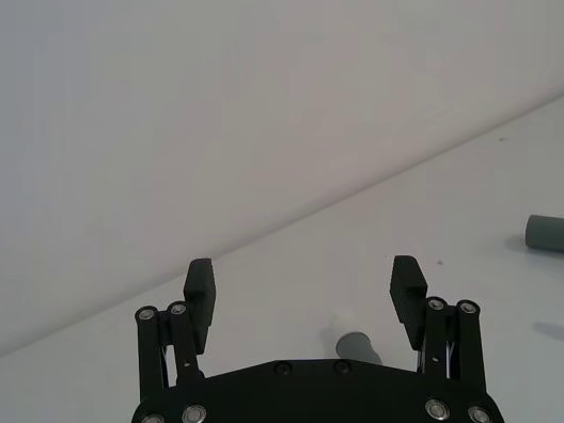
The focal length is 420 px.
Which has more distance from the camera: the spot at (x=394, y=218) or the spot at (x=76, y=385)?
the spot at (x=394, y=218)

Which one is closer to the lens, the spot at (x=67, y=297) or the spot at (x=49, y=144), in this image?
the spot at (x=49, y=144)

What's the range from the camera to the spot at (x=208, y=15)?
about 39.9 cm

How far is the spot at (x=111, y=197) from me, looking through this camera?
about 43.8 cm

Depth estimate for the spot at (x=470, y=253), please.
about 40.3 cm

